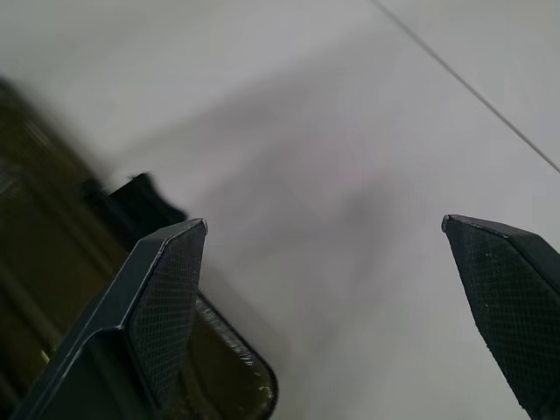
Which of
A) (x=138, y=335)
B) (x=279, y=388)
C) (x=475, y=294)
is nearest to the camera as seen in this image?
(x=138, y=335)

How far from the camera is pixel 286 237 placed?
16.3 centimetres

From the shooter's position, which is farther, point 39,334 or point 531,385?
point 39,334

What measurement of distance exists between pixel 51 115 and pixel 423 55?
0.23 m

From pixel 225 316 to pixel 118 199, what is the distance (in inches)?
2.80

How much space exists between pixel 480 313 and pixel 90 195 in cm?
15.5

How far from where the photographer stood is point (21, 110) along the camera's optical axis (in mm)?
170

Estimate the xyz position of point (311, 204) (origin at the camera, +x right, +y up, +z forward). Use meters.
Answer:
(0.017, 0.003, 0.172)

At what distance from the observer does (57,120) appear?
0.17 meters

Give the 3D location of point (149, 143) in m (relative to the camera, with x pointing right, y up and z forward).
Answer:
(-0.063, 0.033, 0.170)

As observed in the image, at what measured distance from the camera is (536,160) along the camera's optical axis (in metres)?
0.21

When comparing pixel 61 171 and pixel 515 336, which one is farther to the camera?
pixel 61 171

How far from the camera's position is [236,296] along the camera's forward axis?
149 millimetres

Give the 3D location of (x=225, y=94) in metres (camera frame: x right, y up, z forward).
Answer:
(-0.028, 0.064, 0.191)

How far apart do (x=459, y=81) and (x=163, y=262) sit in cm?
23.6

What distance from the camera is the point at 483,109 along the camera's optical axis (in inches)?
8.80

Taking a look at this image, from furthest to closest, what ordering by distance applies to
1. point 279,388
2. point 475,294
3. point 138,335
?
point 279,388 → point 475,294 → point 138,335

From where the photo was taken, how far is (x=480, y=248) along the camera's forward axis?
3.30 inches

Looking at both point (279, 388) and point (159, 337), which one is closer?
point (159, 337)

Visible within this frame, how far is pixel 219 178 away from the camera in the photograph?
0.17 metres

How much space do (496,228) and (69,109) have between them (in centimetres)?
19.0

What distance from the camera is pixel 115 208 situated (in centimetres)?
15.3

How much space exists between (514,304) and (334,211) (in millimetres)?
104
